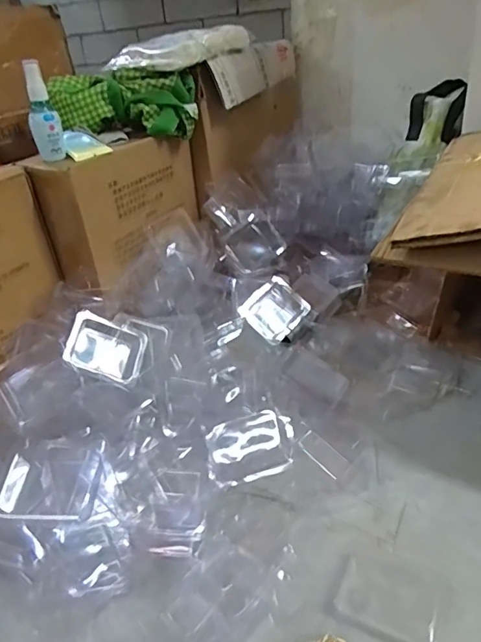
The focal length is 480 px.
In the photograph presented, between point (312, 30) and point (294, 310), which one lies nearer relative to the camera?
point (294, 310)

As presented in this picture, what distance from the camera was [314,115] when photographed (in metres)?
1.052

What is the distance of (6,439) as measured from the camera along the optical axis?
53.4cm

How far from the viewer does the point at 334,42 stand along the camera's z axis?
976 mm

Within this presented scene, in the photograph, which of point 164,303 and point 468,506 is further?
point 164,303

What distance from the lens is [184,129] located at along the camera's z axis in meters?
0.779

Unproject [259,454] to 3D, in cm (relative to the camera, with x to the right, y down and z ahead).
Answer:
(1.9, 13.6, 49.2)

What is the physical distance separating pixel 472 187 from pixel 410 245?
0.385 ft

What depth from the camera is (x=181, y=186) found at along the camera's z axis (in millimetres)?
848

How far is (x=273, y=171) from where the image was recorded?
88.8cm

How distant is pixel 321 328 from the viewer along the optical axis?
719 mm

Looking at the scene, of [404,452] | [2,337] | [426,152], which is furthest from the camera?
[426,152]

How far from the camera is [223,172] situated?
90.2 cm

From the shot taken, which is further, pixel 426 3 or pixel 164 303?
pixel 426 3

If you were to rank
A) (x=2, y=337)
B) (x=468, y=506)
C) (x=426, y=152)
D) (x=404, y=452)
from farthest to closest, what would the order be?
(x=426, y=152)
(x=2, y=337)
(x=404, y=452)
(x=468, y=506)

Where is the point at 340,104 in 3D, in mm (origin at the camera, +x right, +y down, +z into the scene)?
(209, -456, 1018)

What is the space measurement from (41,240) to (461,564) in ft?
2.047

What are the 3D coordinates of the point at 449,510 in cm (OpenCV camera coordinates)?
(19.6, 17.8, 45.4)

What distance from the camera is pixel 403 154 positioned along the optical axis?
887 millimetres

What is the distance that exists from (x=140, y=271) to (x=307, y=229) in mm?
354

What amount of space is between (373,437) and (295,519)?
0.448 feet

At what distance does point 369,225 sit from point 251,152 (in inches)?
11.26

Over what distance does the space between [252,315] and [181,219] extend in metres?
0.252
